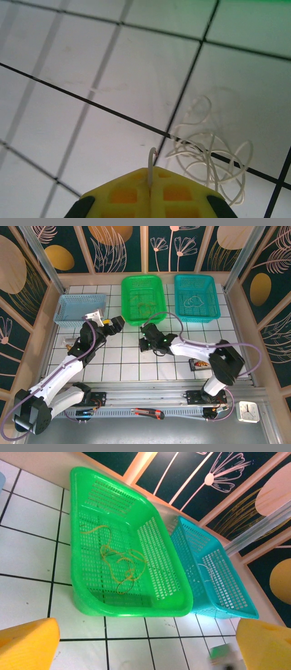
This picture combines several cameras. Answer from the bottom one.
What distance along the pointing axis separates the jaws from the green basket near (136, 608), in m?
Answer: about 0.149 m
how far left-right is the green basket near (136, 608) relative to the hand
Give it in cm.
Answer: left by 1.5 cm
